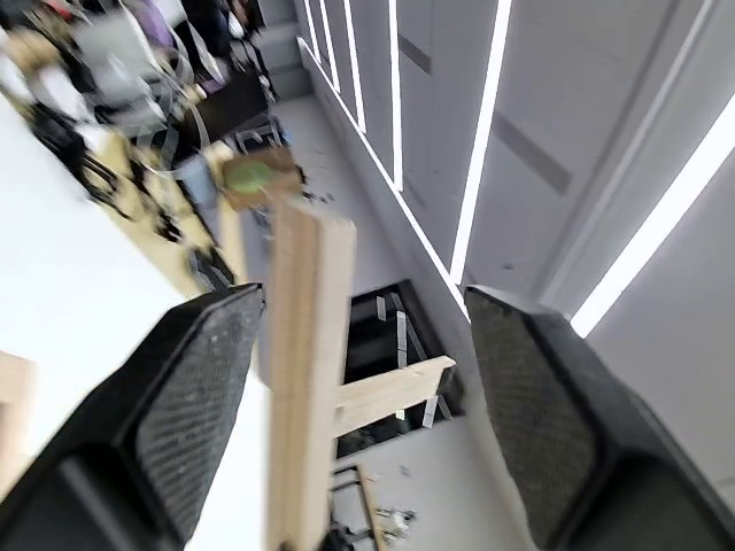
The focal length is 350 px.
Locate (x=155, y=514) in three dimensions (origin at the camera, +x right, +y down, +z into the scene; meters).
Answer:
(-0.032, 0.035, 0.053)

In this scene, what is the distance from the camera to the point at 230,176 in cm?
123.8

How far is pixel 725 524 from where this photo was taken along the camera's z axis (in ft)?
0.126

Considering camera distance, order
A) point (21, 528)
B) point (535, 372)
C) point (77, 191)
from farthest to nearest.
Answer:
point (77, 191), point (535, 372), point (21, 528)

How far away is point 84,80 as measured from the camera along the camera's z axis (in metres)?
0.408

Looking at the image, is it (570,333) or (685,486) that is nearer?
(685,486)

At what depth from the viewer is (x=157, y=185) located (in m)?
0.643

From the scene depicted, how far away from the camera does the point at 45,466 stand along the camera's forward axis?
40mm

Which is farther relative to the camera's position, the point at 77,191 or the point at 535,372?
the point at 77,191

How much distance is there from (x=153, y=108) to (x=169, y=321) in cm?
53.4

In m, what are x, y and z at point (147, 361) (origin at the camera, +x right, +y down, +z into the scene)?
(-0.036, 0.012, 0.057)

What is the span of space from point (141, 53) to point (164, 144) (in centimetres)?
25.9

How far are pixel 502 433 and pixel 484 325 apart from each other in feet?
0.080

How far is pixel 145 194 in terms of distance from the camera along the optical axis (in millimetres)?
583

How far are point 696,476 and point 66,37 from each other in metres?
0.653

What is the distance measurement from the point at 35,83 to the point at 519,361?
0.519 m

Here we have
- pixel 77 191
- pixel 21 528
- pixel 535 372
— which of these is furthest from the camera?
pixel 77 191

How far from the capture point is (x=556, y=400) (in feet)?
0.185

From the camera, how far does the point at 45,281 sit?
30.6cm

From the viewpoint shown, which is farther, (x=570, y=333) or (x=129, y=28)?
(x=129, y=28)

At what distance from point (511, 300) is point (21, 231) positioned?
397 millimetres

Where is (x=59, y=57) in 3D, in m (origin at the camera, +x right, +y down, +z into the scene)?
(-0.368, -0.273, 0.408)

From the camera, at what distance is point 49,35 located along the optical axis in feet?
1.349
